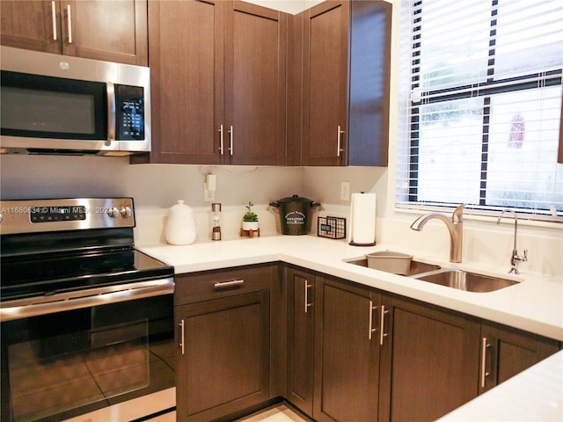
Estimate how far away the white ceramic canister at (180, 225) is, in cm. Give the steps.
Endpoints: (180, 199), (180, 245)
True span ≈ 25.8 cm
Apparent span = 245 - 199 = 46 px
Focal length ≈ 440 px
Distance from the camera = focal length × true span / apparent span = 440 × 25.8 / 46 = 246.8 cm
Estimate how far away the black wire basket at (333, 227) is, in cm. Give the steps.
Endpoints: (317, 227), (346, 227)
True span ≈ 18.6 cm
Apparent span = 346 - 317 = 29 px
Distance from the camera = focal length × true span / apparent span = 440 × 18.6 / 29 = 282.2 cm
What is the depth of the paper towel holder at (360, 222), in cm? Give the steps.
Endpoints: (362, 192), (361, 246)
True span ≈ 30.5 cm
Apparent span = √((362 - 361)² + (246 - 192)²) = 54 px
Distance from the camera = focal length × true span / apparent span = 440 × 30.5 / 54 = 248.5 cm
